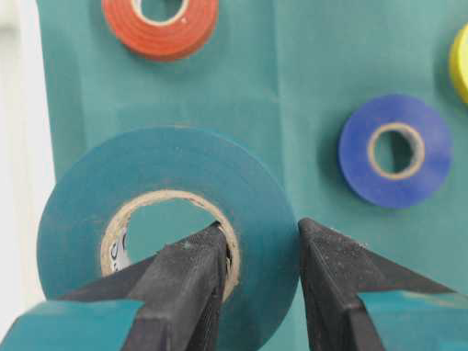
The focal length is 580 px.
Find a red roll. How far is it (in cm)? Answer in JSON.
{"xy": [169, 40], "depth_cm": 38.4}
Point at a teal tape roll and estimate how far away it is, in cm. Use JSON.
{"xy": [143, 167], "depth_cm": 13.1}
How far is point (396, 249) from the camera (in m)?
0.14
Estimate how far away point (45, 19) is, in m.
0.40
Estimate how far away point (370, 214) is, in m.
0.41
